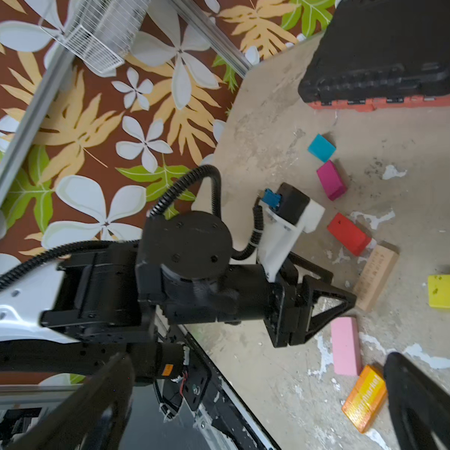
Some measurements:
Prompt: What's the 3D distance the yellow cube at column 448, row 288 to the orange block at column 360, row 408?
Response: 15.0 cm

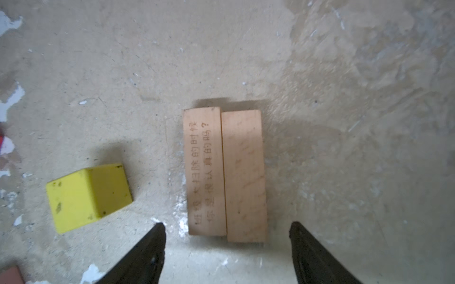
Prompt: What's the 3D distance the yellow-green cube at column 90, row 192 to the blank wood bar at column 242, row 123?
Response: 9.6 cm

